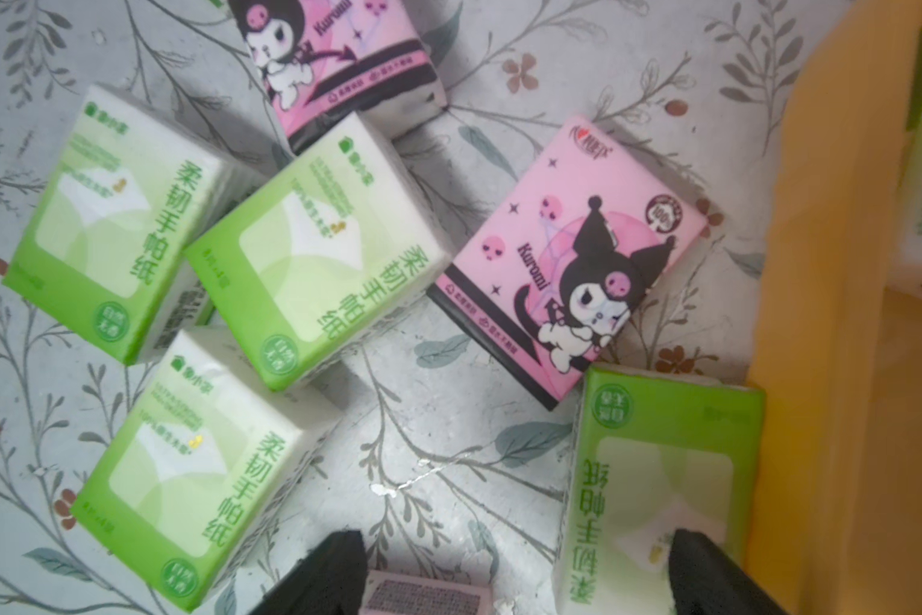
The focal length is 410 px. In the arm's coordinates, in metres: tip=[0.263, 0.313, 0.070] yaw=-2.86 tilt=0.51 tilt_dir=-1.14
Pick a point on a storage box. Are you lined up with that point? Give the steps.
Storage box: pixel (880, 474)
Spot straight below the gripper: (530, 480)
Offset right in the image ≈ 0.122 m
Offset up in the image ≈ 0.006 m
Image right, in the arm's axes = (cos(yaw), sin(yaw)) = (cos(-2.86), sin(-2.86)) = (-0.961, -0.278)
Image up, in the arm's axes = (-sin(yaw), cos(yaw)) = (0.278, -0.961)
Move = offset right × image right + offset up × image up = 0.122 × (-0.961, -0.278) + 0.006 × (0.278, -0.961) = (-0.116, -0.040) m
New position = tip + move = (0.263, 0.313) + (-0.116, -0.040) = (0.147, 0.273) m
Distance to move = √((-0.116)² + (-0.040)²) = 0.123 m
Lined up (within 0.02 m)? 0.123 ≥ 0.02, so no
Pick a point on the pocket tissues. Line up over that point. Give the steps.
Pocket tissues: pixel (316, 248)
Spot straight below the gripper: (530, 480)
Offset right in the image ≈ -0.067 m
Offset up in the image ≈ 0.075 m
Image right, in the arm's axes = (cos(yaw), sin(yaw)) = (cos(-2.86), sin(-2.86)) = (-0.961, -0.278)
Image up, in the arm's axes = (-sin(yaw), cos(yaw)) = (0.278, -0.961)
Move = offset right × image right + offset up × image up = -0.067 × (-0.961, -0.278) + 0.075 × (0.278, -0.961) = (0.085, -0.053) m
New position = tip + move = (0.263, 0.313) + (0.085, -0.053) = (0.348, 0.260) m
Distance to move = √(0.085² + (-0.053)²) = 0.100 m
Lined up before the move (within 0.02 m)? 0.100 ≥ 0.02, so no
